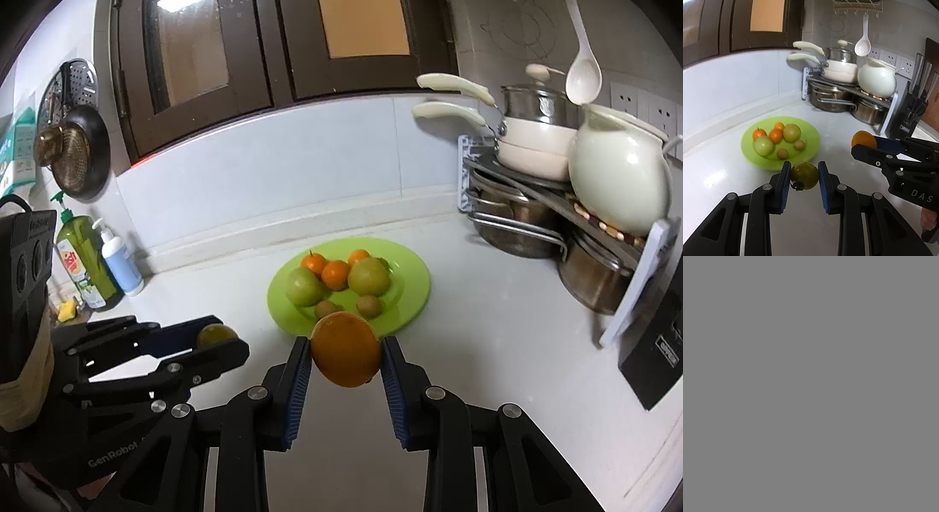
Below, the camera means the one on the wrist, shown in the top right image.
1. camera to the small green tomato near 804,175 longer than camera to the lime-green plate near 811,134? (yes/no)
no
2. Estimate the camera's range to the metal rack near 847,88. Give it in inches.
It's 16.3 inches away.
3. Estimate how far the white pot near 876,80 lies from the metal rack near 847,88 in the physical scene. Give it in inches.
Close to 4.5 inches.
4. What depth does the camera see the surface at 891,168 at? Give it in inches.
Close to 3.2 inches.
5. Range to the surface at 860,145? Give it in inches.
Maybe 5.0 inches.
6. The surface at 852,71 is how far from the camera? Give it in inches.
Somewhere near 16.9 inches.
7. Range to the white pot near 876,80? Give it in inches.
Around 13.0 inches.
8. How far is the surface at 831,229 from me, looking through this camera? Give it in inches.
Depth: 6.1 inches.
